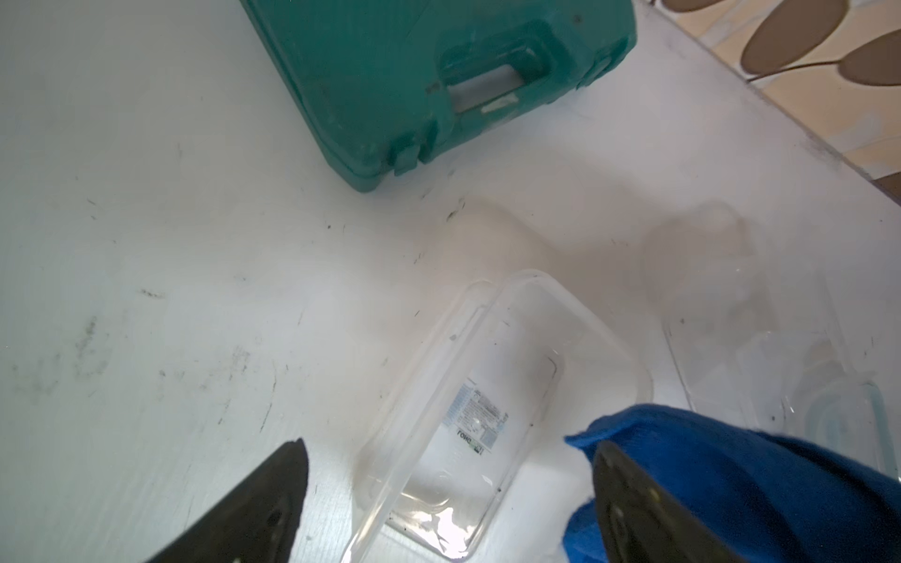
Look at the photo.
Work out how far the label at (476, 418) is from the camera's viewpoint. I need it in m. Just the number.
Answer: 0.224
I need the approach-axis distance from the fingertips to the deep lunch box at (576, 312). I need it in m. Just the number.
Answer: 0.156
The label at (476, 418) on the left side of the tool?
Answer: nope
So if I just push forward from here, do I pass within 0.05 m of the deep lunch box at (576, 312)?
Answer: nope
